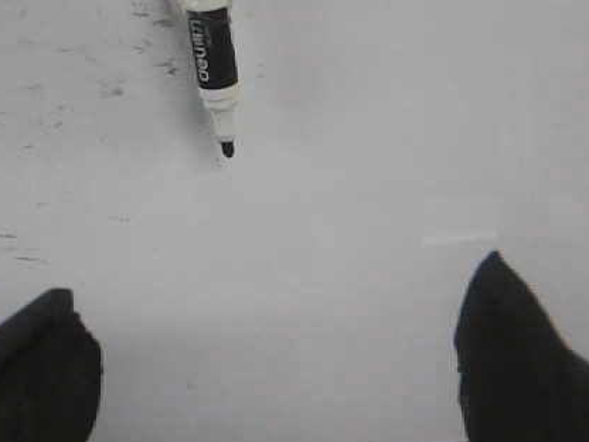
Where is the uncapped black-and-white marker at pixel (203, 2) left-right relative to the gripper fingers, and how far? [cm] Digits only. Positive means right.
-2.2
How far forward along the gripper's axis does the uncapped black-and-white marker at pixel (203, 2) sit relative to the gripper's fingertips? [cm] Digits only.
13.4
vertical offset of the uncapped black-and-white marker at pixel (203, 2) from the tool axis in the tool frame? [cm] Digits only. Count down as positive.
-4.8
